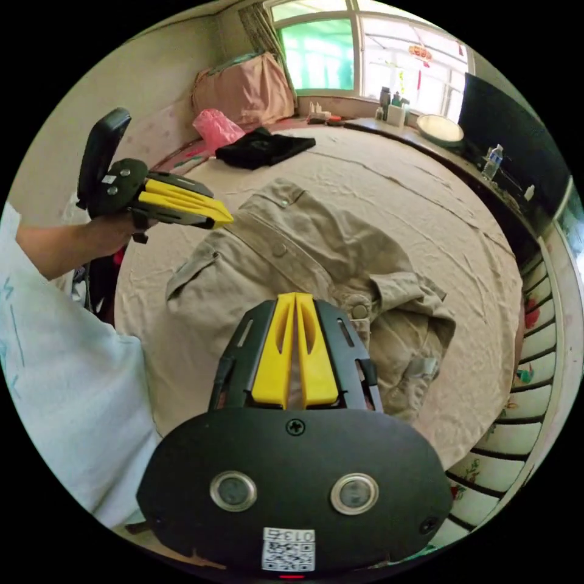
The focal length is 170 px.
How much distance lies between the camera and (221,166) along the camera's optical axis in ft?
1.50

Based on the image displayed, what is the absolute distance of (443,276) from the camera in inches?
8.76

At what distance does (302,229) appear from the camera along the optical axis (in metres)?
0.20

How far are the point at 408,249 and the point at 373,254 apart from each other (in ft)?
0.40

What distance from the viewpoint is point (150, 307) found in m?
0.26

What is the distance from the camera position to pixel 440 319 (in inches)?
6.42

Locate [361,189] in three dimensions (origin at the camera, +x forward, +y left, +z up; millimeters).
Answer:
(326, -157, 243)

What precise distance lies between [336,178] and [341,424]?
45.8 cm

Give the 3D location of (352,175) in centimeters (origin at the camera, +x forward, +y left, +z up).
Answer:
(35.4, -15.3, 30.7)

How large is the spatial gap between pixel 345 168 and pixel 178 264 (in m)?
0.47

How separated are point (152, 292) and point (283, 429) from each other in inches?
14.31

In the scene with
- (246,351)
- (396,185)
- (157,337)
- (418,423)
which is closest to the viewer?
(246,351)

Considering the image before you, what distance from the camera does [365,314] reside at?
16.2cm

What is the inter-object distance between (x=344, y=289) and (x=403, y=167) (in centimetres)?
52.3

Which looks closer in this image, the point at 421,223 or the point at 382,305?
the point at 382,305

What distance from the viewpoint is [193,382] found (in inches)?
7.64

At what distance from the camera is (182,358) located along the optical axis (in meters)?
0.21

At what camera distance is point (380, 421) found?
4.3cm

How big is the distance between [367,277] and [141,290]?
422 millimetres

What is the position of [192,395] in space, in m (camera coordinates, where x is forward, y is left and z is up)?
(0.186, 0.137, -0.136)

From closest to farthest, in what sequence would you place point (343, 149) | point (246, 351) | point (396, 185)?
point (246, 351) → point (396, 185) → point (343, 149)

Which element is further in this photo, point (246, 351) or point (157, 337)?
point (157, 337)

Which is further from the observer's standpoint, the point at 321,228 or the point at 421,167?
the point at 421,167
